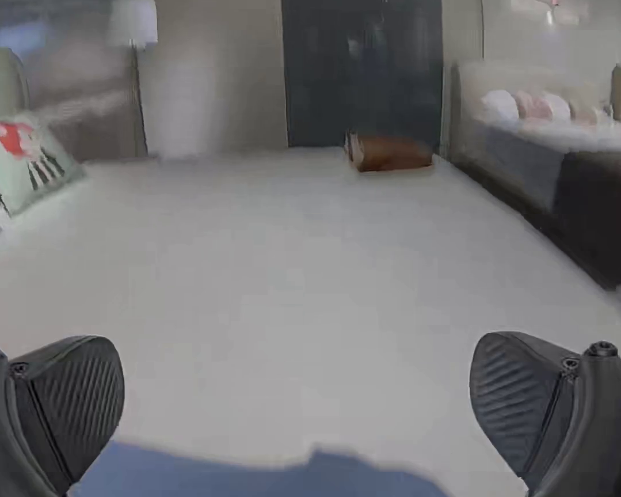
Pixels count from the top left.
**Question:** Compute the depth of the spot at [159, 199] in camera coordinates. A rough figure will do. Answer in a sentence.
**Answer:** The camera is separated from the spot at [159, 199] by 35 in.

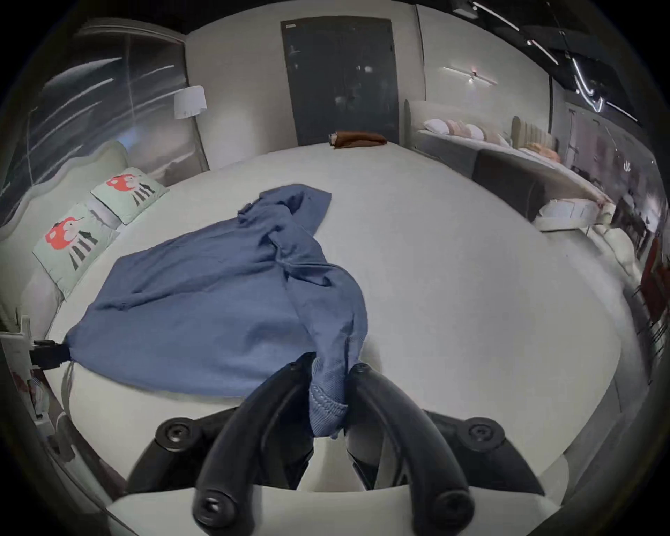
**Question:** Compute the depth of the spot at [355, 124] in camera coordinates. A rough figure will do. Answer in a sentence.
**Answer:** The camera is separated from the spot at [355, 124] by 89 in.

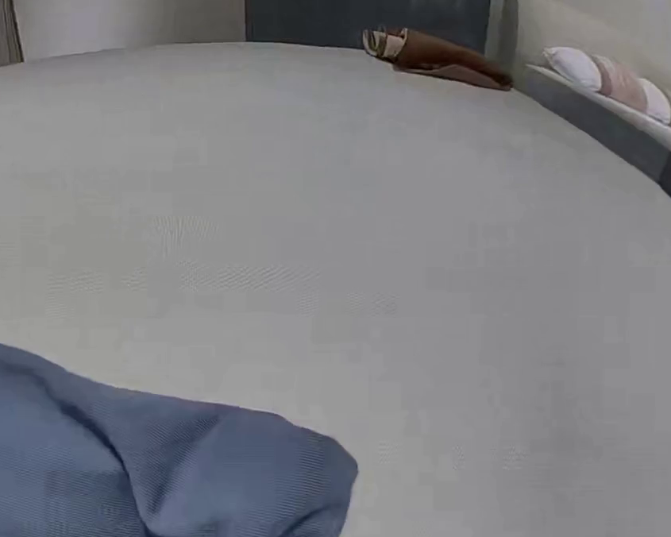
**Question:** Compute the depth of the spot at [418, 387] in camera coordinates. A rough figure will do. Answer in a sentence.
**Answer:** The camera is separated from the spot at [418, 387] by 7 in.

